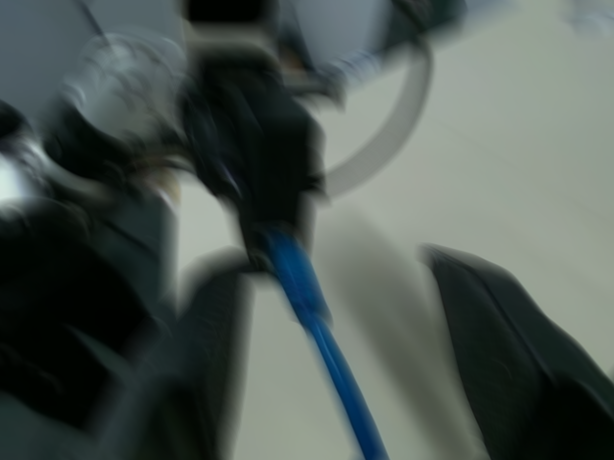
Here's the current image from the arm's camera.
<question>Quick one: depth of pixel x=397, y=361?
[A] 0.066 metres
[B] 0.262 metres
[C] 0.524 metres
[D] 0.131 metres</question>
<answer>B</answer>
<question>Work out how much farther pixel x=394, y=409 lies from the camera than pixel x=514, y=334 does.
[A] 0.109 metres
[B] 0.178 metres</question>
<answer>B</answer>
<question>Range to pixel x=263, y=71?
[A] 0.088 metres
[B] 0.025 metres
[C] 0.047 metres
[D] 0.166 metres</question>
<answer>D</answer>
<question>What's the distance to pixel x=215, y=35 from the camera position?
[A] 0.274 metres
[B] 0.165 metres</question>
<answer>B</answer>
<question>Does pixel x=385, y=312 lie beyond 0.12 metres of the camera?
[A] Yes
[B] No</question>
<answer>A</answer>
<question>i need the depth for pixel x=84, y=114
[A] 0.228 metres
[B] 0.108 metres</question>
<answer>A</answer>
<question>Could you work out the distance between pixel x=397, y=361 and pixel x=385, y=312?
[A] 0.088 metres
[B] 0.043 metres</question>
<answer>B</answer>
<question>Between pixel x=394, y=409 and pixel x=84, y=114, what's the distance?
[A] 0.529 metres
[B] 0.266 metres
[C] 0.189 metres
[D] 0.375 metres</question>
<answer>B</answer>
